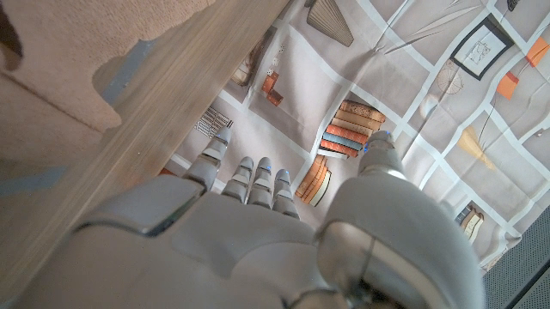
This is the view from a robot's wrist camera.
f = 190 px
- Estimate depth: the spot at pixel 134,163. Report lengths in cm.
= 31.1
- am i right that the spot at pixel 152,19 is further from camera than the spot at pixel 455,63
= Nope
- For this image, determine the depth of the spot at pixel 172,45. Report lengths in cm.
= 21.1
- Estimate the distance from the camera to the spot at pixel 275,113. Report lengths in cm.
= 45.9
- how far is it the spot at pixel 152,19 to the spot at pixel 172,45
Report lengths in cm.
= 4.2
